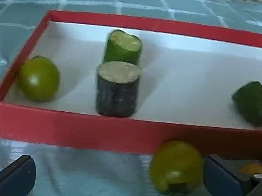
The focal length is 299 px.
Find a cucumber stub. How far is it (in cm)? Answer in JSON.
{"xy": [123, 47], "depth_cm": 26.4}
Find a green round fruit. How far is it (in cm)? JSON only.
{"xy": [38, 79], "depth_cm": 22.6}
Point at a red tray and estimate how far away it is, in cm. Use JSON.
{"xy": [174, 132], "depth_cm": 19.4}
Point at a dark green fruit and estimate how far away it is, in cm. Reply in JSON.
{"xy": [252, 103], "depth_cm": 24.3}
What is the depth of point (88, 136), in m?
0.197
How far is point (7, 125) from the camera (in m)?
0.194
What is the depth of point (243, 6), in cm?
62.2
